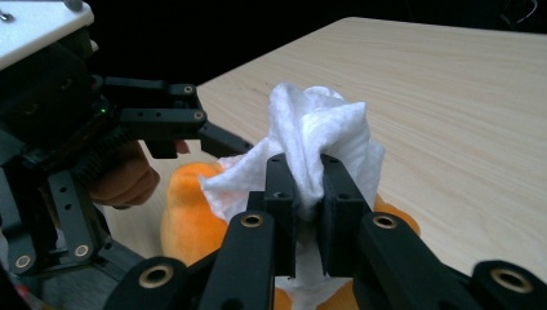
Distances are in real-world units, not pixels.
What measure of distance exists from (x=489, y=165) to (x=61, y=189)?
0.310 meters

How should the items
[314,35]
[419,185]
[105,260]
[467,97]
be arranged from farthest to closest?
[314,35]
[467,97]
[419,185]
[105,260]

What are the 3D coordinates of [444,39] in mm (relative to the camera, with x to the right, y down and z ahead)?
(275, -186, 445)

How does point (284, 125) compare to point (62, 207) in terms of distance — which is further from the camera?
point (62, 207)

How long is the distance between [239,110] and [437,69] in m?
0.282

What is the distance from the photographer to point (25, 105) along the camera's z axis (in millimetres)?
123

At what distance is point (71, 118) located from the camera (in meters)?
0.150

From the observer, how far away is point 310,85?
1.396ft

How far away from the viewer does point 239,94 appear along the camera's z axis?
17.87 inches

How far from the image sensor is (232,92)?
46.8 centimetres

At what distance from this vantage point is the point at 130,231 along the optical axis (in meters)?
0.277

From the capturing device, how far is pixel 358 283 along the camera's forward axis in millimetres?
72

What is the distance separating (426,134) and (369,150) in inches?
8.36

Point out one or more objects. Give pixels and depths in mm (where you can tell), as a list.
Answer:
- orange toy [187, 213]
- wipe [316, 141]: 96 mm

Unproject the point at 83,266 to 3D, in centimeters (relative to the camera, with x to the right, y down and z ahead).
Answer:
(-8.4, 4.9, 12.3)

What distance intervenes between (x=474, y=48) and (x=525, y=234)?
320 millimetres

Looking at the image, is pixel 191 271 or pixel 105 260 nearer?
pixel 191 271

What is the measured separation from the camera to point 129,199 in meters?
0.193
